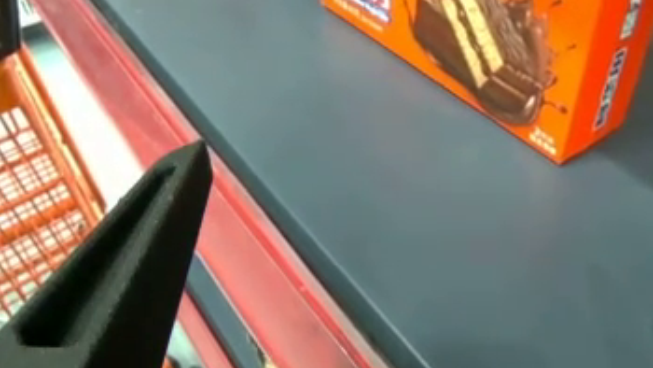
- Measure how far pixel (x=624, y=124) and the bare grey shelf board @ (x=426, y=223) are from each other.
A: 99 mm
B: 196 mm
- A
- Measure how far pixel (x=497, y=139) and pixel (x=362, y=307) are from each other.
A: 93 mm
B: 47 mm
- A
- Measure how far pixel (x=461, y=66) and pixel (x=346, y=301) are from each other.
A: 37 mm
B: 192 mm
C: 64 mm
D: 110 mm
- D
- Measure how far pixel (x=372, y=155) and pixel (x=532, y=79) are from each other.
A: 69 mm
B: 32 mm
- A
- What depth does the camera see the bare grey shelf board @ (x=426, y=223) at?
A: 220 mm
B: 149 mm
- A
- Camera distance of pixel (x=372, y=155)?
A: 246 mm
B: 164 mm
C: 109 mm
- A
